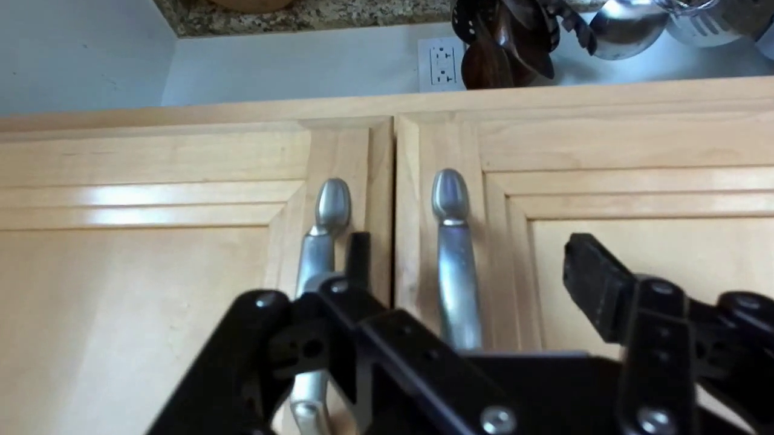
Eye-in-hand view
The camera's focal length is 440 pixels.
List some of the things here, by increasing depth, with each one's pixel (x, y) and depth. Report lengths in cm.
silver cabinet handle: [308, 408]; 14.8 cm
silver cabinet handle: [461, 325]; 15.7 cm
wooden cabinet door: [682, 193]; 18.7 cm
wooden cabinet door: [122, 251]; 20.8 cm
dark wooden spoon: [532, 49]; 47.7 cm
metal ladle: [622, 29]; 48.8 cm
white electrical outlet: [439, 59]; 63.4 cm

